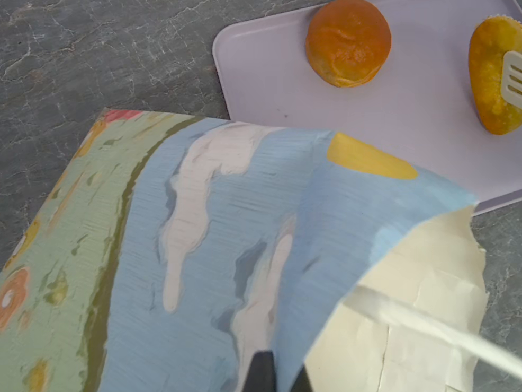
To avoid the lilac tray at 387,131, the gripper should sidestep left.
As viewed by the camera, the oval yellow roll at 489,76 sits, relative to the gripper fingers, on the right.
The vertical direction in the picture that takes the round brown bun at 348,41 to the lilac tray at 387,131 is down.
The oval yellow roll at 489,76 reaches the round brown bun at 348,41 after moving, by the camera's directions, 5.4 inches left, 1.5 inches up and 0.6 inches forward.
